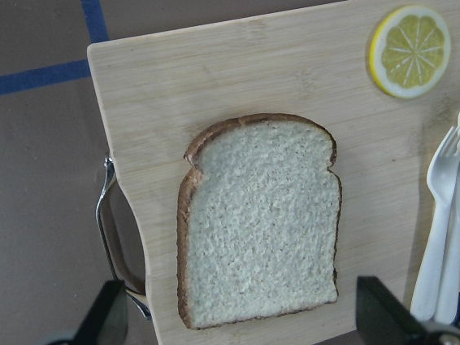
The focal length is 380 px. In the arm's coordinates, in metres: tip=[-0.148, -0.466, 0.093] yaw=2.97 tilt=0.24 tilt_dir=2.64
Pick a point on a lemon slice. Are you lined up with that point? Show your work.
Lemon slice: pixel (410, 51)
Where the gripper would land: (203, 224)
Offset right in the picture ≈ 0.138 m
Offset up in the picture ≈ 0.100 m
Picture right, in the arm's axes = (cos(yaw), sin(yaw)) = (cos(2.97), sin(2.97)) = (-0.985, 0.171)
Picture up, in the arm's axes = (-sin(yaw), cos(yaw)) = (-0.171, -0.985)
Move = offset right × picture right + offset up × picture up = 0.138 × (-0.985, 0.171) + 0.100 × (-0.171, -0.985) = (-0.153, -0.075) m
New position = tip + move = (-0.148, -0.466) + (-0.153, -0.075) = (-0.301, -0.541) m
Distance to move = √((-0.153)² + (-0.075)²) = 0.170 m
Lined up (within 0.02 m)? 0.170 ≥ 0.02, so no
